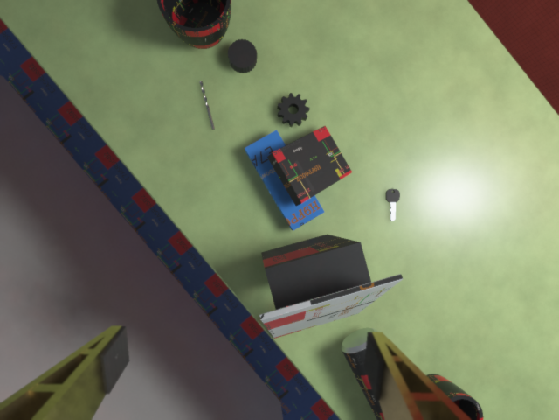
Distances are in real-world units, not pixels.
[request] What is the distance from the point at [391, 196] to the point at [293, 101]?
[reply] 186 millimetres
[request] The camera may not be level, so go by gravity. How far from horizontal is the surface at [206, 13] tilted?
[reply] 0°
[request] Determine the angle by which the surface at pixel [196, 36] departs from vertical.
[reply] 2°
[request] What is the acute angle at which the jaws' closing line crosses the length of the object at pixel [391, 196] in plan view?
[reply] 89°
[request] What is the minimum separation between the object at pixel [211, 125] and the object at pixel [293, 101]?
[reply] 86 millimetres
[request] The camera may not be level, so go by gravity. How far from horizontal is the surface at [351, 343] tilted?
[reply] 89°
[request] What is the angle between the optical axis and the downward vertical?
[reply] 4°
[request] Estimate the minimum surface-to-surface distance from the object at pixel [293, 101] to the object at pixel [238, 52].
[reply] 56 millimetres
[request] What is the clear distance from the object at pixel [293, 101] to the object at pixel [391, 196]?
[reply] 148 millimetres
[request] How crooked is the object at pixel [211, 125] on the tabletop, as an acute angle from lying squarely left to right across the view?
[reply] 75°
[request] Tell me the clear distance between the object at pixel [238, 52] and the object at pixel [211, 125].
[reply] 44 millimetres
